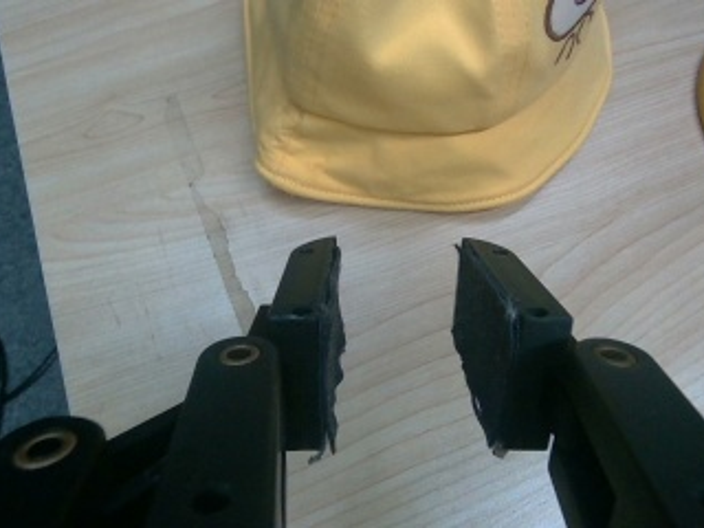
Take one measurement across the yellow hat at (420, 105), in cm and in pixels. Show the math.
Real size ≈ 17.4 cm
Opposite edges: (251, 105), (599, 105)
Size in the image = 599 − 251 = 348 px
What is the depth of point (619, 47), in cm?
26.4
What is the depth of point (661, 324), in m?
0.209
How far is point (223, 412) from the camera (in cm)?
6.1
